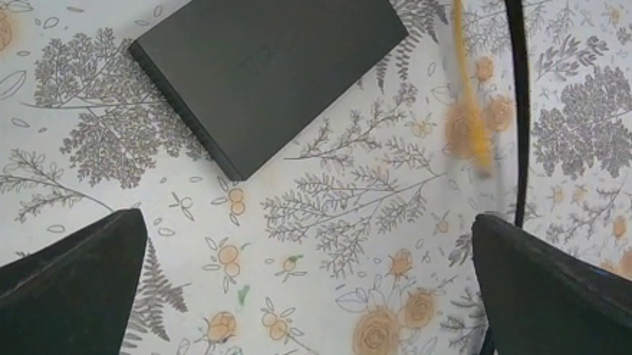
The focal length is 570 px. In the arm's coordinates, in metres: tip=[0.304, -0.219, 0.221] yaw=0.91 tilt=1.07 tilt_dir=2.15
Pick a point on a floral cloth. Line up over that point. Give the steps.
Floral cloth: pixel (305, 326)
Where the gripper would land: (133, 220)
Gap right in the image ≈ 0.112 m
Gap up in the image ≈ -0.070 m
Image right, in the arm's axes = (cos(yaw), sin(yaw)) = (cos(0.91), sin(0.91)) = (0.614, 0.790)
Image up, in the arm's axes = (-sin(yaw), cos(yaw)) = (-0.790, 0.614)
Move = gap right · image right + gap up · image up = 0.112 · (0.614, 0.790) + (-0.070) · (-0.790, 0.614) = (0.124, 0.045) m
Target = tip + move = (0.304, -0.219) + (0.124, 0.045) = (0.428, -0.174) m
Length of the move = √(0.124² + 0.045²) = 0.132 m
Lined up to begin with (within 0.02 m)? 0.132 ≥ 0.02, so no
